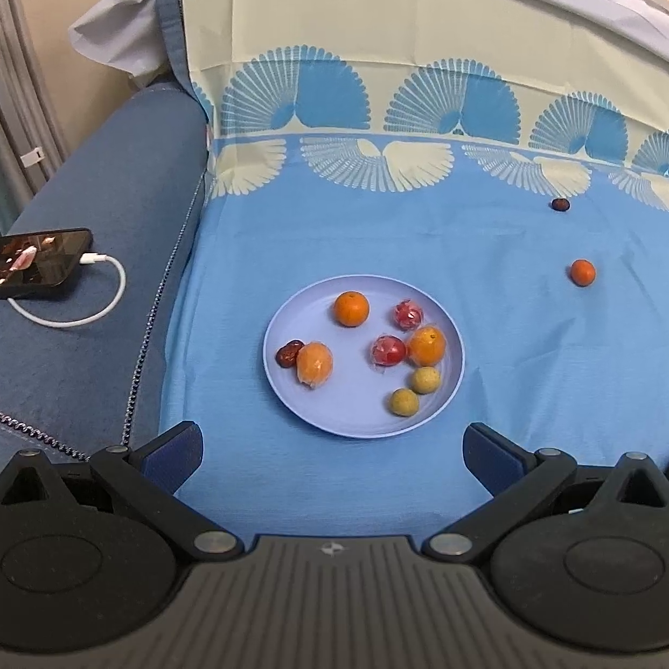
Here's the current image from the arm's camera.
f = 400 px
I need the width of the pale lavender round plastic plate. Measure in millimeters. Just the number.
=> 199
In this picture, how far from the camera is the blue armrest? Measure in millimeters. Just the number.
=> 216
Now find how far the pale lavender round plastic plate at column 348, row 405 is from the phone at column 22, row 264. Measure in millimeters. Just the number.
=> 330
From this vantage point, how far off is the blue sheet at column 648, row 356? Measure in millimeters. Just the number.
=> 392
